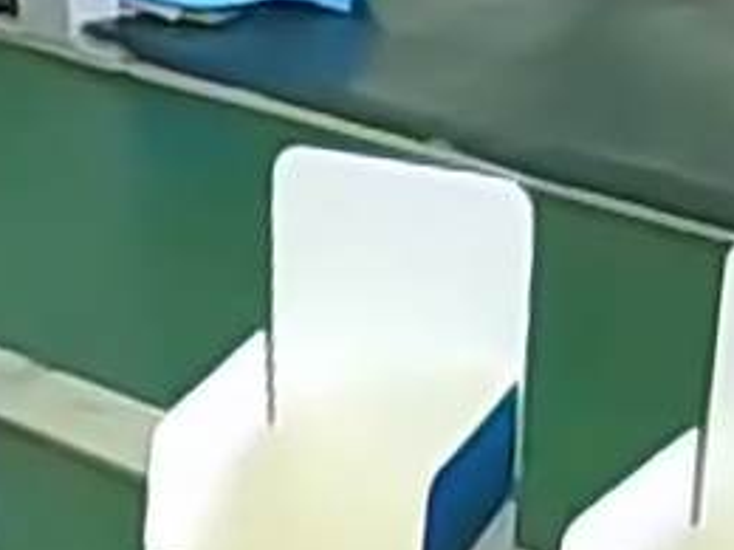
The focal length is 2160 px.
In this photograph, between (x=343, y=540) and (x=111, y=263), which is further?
(x=111, y=263)

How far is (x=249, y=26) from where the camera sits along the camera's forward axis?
1214mm

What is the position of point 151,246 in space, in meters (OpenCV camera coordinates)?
(-0.119, -0.016, 1.192)

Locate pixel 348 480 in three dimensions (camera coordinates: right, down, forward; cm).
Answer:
(-0.6, 6.4, 66.6)

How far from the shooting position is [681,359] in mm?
604

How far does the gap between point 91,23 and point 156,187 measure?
0.312 feet

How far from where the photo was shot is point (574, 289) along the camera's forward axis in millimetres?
614

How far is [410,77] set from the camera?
116.1 centimetres

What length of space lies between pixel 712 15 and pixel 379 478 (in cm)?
64.1

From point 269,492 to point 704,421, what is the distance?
14.6 centimetres

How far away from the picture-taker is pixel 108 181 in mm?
1183

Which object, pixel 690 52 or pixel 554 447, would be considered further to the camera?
pixel 690 52

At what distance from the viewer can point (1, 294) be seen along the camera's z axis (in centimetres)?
120.6

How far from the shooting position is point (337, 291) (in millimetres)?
647

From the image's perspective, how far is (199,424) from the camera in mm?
620

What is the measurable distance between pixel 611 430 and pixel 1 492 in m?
0.317

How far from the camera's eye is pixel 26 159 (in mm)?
1178

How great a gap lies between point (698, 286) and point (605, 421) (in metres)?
0.053

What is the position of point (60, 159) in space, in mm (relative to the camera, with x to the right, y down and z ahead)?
(-168, -63, 1181)

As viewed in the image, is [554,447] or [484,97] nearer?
[554,447]

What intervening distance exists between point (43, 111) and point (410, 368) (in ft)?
1.857
